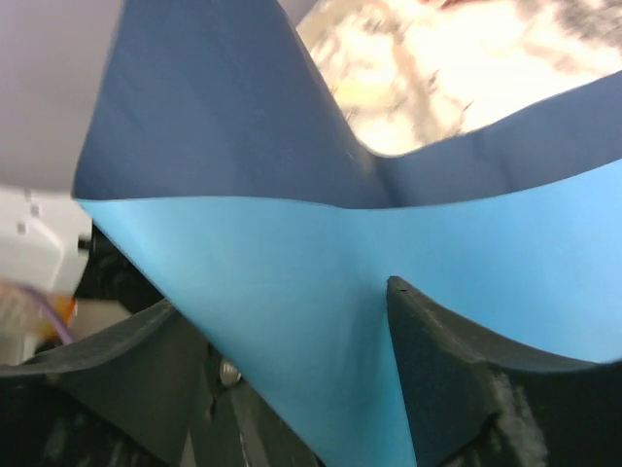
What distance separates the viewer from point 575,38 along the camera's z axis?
25.8 cm

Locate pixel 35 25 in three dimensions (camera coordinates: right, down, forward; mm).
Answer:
(-314, -237, 426)

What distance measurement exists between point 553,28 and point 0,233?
40.7 centimetres

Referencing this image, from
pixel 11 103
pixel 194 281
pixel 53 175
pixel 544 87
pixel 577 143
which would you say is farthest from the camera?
pixel 53 175

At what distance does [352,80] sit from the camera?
39.1 centimetres

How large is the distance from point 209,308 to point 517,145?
0.791 feet

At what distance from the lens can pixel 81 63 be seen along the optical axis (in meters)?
0.467

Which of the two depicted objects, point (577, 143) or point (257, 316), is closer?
point (257, 316)

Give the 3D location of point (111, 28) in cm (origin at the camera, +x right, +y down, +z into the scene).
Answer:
(-24.5, -25.0, 45.5)

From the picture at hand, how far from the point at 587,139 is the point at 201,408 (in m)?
0.378

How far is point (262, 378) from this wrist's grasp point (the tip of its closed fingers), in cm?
4.2

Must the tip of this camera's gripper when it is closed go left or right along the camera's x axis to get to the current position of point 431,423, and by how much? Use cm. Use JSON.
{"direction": "right", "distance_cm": 3.6}

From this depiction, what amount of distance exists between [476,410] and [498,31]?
325 mm

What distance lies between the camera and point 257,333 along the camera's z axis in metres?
0.110

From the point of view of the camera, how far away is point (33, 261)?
26.6 centimetres

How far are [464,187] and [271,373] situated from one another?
8.37 inches

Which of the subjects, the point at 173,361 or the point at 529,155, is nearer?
the point at 173,361

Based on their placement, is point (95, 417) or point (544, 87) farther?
point (544, 87)

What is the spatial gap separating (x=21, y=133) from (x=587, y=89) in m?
0.617

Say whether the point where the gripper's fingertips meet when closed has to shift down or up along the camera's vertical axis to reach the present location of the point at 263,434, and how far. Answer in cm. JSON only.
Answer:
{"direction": "down", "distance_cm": 14.3}

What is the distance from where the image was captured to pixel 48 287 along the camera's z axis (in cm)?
28.0

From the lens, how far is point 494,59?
0.293m

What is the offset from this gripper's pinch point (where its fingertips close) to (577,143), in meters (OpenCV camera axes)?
(0.171, -0.077, 0.086)

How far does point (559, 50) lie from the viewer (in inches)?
10.36

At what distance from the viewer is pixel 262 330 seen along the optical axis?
11.1 cm

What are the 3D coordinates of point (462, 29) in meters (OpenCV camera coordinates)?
(0.127, -0.176, 0.324)

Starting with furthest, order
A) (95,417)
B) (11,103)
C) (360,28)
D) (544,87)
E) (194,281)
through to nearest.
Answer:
(11,103)
(360,28)
(544,87)
(194,281)
(95,417)
